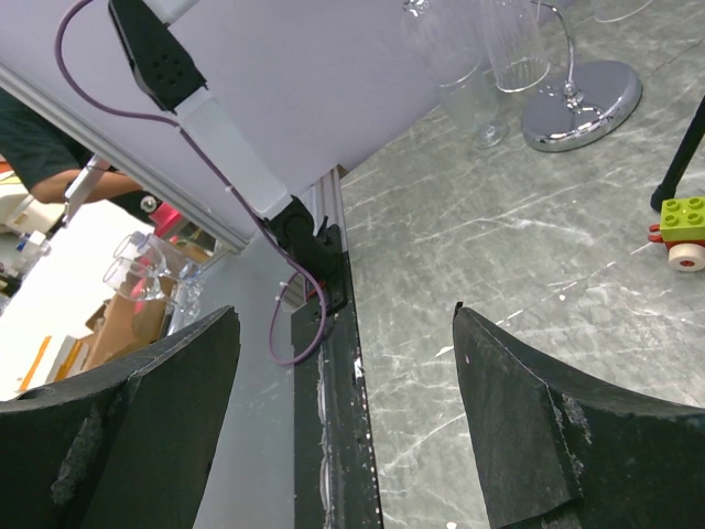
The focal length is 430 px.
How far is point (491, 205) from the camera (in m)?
0.583
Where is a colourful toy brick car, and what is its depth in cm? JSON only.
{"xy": [681, 226], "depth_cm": 35.9}
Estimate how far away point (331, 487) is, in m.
0.486
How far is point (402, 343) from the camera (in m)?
0.545
